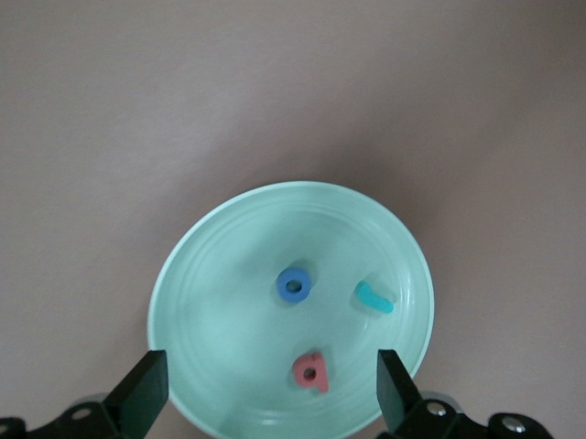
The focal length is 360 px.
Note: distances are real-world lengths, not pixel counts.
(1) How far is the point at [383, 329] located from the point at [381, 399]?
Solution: 0.136 meters
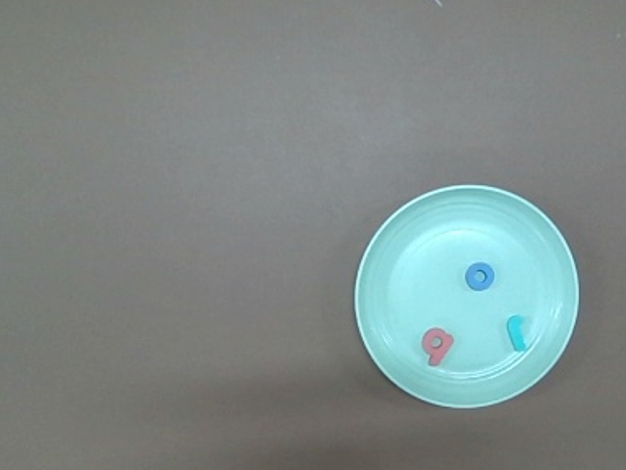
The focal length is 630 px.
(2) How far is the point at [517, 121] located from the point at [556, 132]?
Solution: 0.037 meters
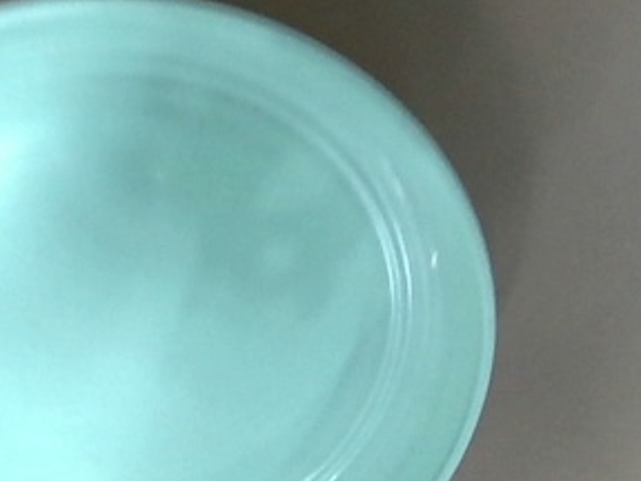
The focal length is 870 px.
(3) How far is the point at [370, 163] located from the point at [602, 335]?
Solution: 0.106 meters
